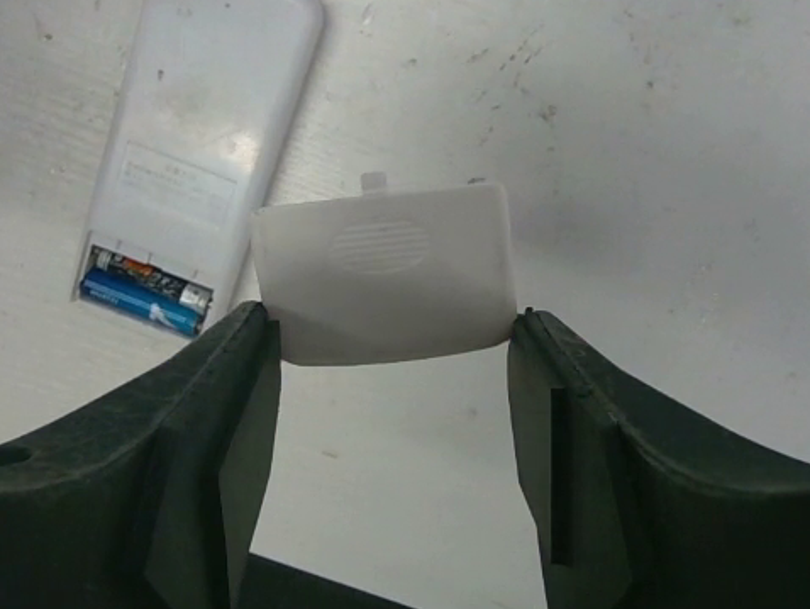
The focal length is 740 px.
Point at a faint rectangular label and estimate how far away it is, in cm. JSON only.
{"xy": [177, 187], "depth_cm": 24.2}
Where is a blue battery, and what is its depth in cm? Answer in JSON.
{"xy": [105, 289], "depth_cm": 25.7}
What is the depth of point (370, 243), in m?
0.137
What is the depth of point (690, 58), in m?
0.240
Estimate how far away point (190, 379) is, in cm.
9.9
